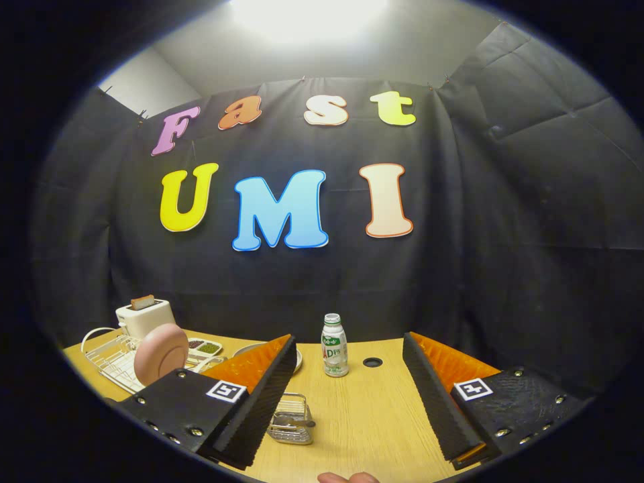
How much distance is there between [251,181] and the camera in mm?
769

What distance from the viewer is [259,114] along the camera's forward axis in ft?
2.613

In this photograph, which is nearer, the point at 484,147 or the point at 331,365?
the point at 331,365

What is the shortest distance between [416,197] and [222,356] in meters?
0.898

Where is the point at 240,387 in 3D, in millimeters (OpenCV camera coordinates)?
(-38, 69, 68)

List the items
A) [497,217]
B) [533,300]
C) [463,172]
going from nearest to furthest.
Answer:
1. [533,300]
2. [497,217]
3. [463,172]

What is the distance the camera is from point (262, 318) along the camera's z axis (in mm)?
725

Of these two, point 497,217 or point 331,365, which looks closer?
point 331,365

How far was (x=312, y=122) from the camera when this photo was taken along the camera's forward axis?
78.0 cm

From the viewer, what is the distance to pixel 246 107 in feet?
2.646

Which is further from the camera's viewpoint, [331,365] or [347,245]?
[347,245]

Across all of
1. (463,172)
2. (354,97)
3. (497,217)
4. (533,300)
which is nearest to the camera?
(533,300)

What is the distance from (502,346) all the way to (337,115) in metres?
1.159

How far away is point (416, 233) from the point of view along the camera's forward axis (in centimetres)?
70.8

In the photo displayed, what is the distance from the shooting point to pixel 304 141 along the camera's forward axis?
0.771 metres

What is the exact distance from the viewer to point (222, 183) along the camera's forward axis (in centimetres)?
77.6

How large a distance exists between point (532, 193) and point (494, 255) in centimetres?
26.5

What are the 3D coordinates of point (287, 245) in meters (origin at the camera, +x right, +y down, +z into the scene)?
(-0.117, 0.014, 0.737)

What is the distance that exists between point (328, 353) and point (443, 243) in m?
0.575

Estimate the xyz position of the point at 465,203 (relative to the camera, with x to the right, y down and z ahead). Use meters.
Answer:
(0.523, -0.169, 0.675)

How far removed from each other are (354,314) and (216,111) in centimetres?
122.6

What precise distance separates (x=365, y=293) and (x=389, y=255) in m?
0.165

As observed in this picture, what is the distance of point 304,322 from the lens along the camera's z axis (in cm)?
71.2
